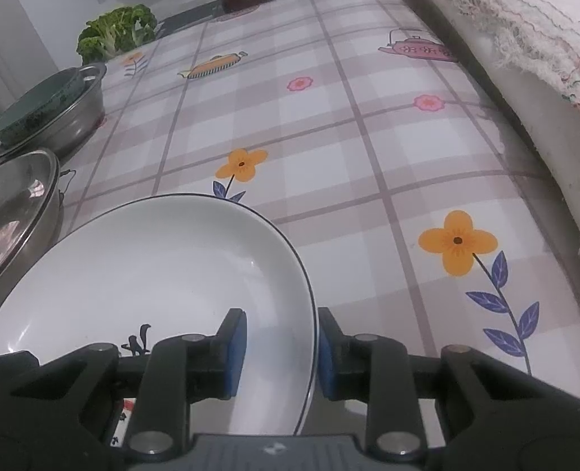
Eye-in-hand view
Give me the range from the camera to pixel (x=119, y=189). 30 cm
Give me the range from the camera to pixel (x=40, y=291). 19 cm
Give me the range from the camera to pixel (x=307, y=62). 35 cm
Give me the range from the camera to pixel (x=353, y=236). 21 cm
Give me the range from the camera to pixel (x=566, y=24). 19 cm
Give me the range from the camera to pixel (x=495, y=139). 23 cm
